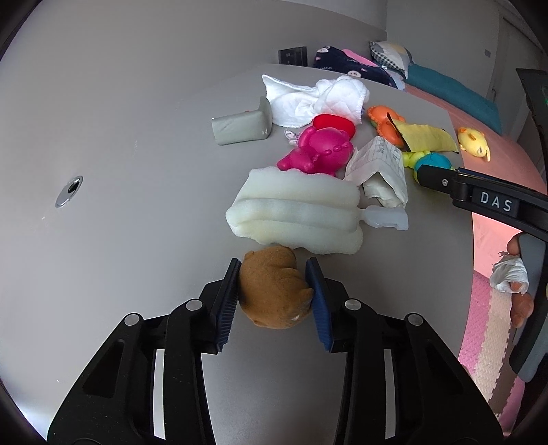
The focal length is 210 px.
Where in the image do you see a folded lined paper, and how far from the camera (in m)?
(380,168), 0.135 m

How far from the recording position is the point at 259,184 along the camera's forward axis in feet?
0.450

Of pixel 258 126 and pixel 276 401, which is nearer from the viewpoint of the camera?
pixel 276 401

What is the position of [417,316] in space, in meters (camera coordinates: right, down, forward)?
(0.055, 0.038, 0.063)

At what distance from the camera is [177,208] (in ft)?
0.536

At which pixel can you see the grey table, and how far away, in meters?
(137, 154), 0.227 meters

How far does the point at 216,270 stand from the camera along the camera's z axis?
0.426 ft

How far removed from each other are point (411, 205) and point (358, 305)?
0.125 m

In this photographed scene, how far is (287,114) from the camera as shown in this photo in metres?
0.235

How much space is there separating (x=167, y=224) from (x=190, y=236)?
1.06 inches

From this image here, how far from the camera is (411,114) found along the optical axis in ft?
0.901

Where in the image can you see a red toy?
(333, 123)

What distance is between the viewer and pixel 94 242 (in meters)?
0.145

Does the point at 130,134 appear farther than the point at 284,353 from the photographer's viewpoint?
Yes

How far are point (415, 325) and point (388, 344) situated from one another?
13 mm

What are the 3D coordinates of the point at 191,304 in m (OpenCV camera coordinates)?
(-0.033, 0.034, 0.074)

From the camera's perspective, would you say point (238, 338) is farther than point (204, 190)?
No

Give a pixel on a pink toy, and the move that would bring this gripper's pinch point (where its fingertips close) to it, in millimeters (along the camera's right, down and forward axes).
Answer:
(320, 151), offset (34, -86, 23)

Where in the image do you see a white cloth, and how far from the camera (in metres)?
(314, 98), 0.219 metres

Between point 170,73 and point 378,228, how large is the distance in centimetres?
42.1

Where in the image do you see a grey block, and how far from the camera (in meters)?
(241,127), 0.199 meters

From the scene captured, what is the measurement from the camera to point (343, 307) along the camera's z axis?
7.3cm

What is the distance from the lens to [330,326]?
0.068 m
